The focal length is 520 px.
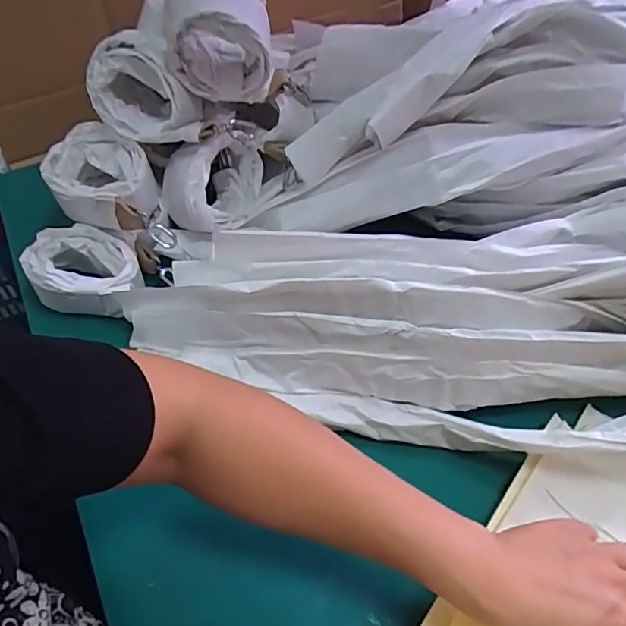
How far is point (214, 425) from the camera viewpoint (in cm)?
29.7

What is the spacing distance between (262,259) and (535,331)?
228 mm

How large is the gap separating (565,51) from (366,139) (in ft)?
0.68

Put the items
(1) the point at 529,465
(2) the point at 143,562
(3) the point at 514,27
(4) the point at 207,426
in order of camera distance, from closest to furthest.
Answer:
1. (4) the point at 207,426
2. (2) the point at 143,562
3. (1) the point at 529,465
4. (3) the point at 514,27

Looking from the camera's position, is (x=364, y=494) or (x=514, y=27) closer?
(x=364, y=494)

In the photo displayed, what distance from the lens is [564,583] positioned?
12.06 inches

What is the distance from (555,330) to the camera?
430 mm

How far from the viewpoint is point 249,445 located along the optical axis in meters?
0.30

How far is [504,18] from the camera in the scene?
0.48 metres

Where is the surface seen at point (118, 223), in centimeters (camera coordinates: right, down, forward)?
(-18.7, -8.6, 49.5)

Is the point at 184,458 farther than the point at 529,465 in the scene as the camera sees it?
No

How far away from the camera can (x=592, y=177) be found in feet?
1.70

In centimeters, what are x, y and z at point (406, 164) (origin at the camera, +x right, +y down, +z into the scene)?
(8.6, -13.7, 49.5)

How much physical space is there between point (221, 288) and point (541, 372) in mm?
274

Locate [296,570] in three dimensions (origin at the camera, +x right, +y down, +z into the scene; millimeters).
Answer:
(-13, 192, 387)

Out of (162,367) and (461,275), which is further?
(461,275)

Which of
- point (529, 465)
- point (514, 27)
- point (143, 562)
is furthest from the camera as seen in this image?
point (514, 27)

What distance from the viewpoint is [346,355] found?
0.45 meters

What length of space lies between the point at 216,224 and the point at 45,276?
174 millimetres

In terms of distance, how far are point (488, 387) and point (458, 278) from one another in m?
0.09

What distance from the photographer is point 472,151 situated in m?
0.50

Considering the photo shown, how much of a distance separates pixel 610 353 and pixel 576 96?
0.25 metres

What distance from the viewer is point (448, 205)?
55.6 cm
